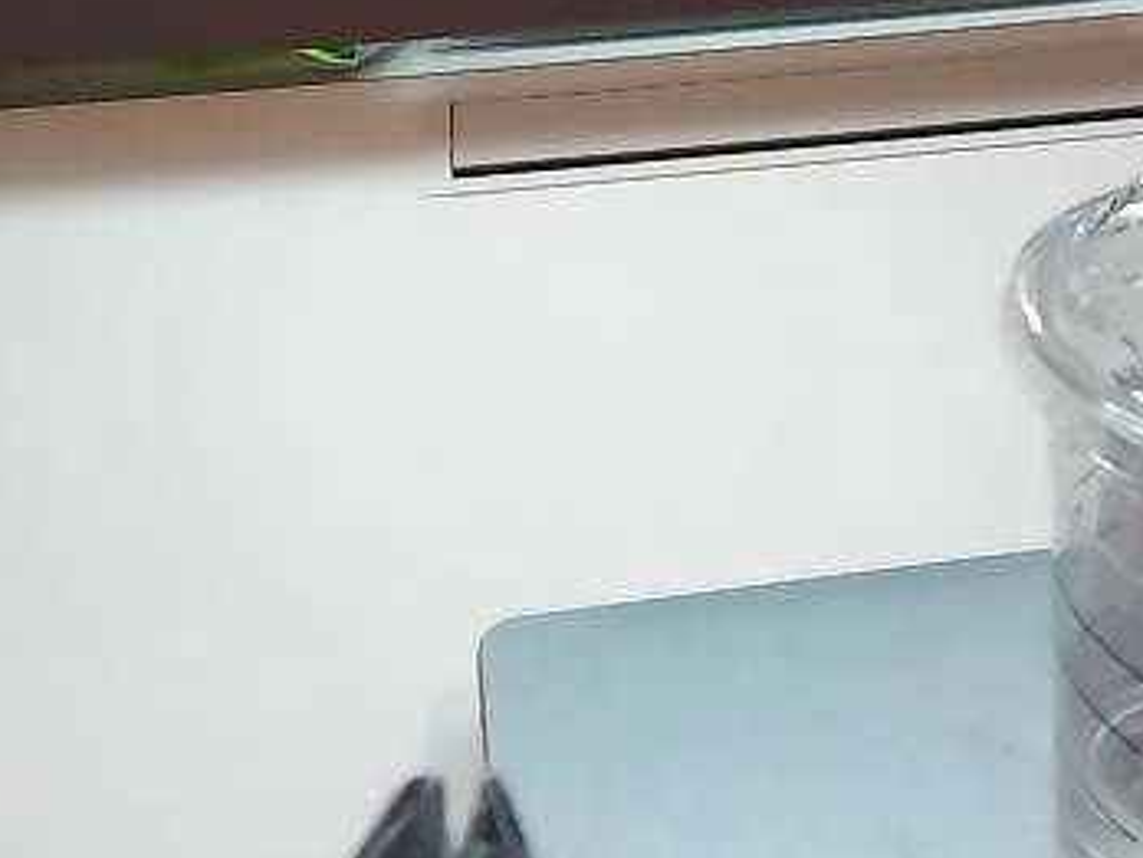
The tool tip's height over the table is 6.7 in.
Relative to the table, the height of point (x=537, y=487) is 0.0 in.
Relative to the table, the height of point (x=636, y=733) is 0.8 in.
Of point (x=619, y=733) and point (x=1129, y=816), point (x=1129, y=816) is higher.
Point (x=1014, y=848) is 0.8 in above the table.
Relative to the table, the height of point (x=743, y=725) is 0.8 in.
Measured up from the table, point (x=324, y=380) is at 0.0 in.
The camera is 9.7 in above the table.
